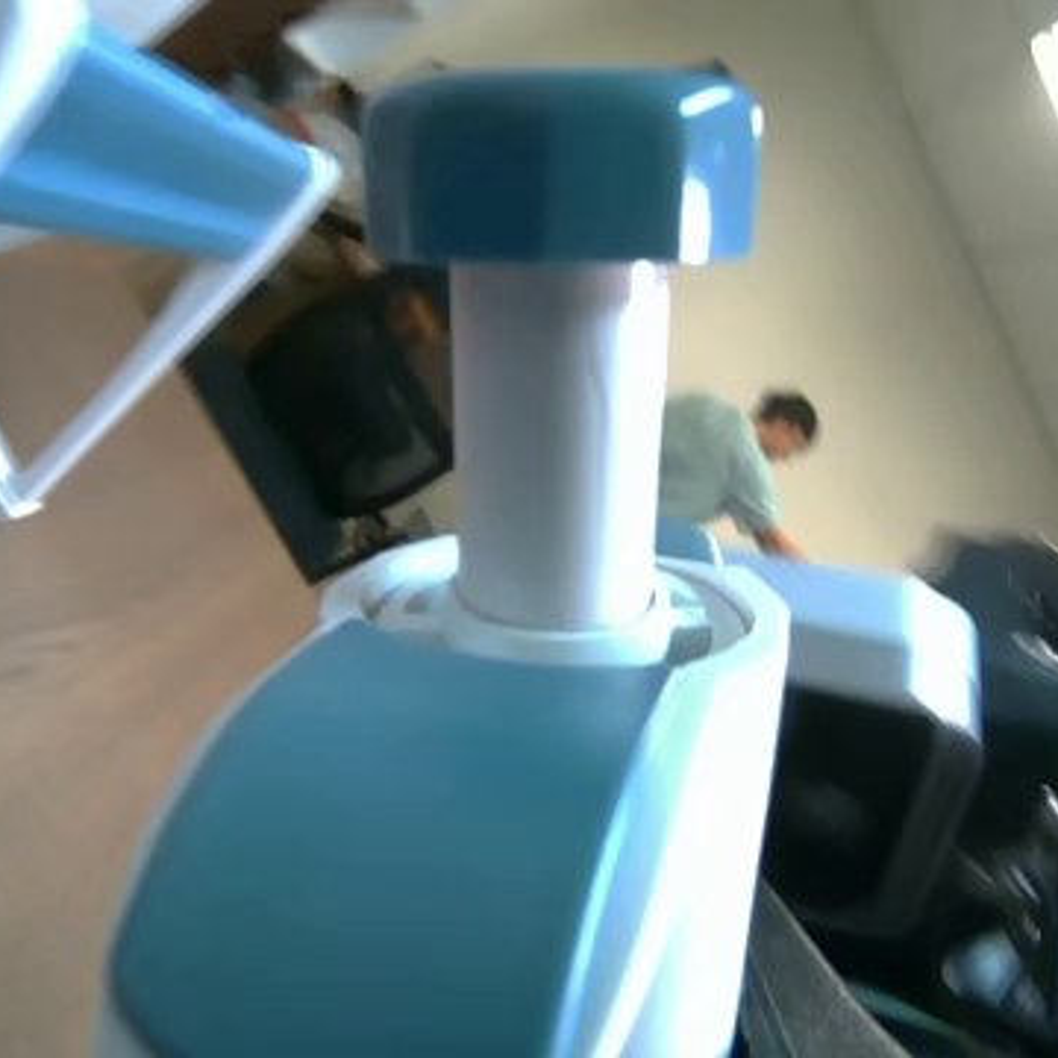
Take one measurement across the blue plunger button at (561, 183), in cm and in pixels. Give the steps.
Real size: about 1.3 cm
Opposite edges: (561, 72), (561, 263)
Size in pixels = 263 - 72 = 191 px
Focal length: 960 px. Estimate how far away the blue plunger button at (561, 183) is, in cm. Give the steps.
Distance from the camera = focal length * real size / size in pixels = 960 * 1.3 / 191 = 6.5 cm
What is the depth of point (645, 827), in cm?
6.6
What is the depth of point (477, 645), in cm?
8.5
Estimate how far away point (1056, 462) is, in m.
4.060
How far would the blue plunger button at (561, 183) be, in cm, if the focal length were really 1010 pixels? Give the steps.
Distance from the camera = focal length * real size / size in pixels = 1010 * 1.3 / 191 = 6.9 cm
